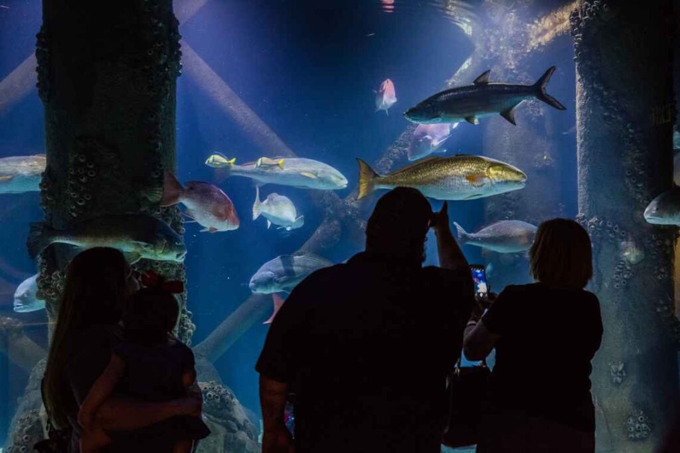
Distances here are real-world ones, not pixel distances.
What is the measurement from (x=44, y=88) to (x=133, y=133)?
2.50 ft

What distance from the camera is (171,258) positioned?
3.56 m

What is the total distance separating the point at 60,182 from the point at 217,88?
7500mm

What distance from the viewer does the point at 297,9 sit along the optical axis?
11.6 m

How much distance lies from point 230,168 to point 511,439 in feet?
23.1

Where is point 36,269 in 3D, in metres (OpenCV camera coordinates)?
(-7.61, 1.08, 12.25)

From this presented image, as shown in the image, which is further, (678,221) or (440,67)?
(440,67)

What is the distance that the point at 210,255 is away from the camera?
12141 millimetres

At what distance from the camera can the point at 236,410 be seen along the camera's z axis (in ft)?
20.3

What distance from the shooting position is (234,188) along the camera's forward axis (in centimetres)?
1188

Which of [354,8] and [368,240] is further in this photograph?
[354,8]

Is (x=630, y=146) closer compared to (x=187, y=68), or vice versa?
(x=630, y=146)

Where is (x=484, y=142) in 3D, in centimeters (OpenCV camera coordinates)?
(294, -171, 994)

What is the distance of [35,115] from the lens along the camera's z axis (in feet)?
39.4

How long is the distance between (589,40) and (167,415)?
5.99 m

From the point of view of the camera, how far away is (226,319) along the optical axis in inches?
405

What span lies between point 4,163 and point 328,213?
5485 mm

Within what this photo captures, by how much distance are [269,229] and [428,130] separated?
4880mm

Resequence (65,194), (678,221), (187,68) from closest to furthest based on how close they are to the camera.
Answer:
1. (65,194)
2. (678,221)
3. (187,68)

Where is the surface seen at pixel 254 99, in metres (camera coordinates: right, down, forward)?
(-2.21, -3.28, 12.66)

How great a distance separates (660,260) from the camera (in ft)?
17.5

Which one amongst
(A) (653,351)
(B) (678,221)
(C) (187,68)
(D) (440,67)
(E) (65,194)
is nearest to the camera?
(E) (65,194)

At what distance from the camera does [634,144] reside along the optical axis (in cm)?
545
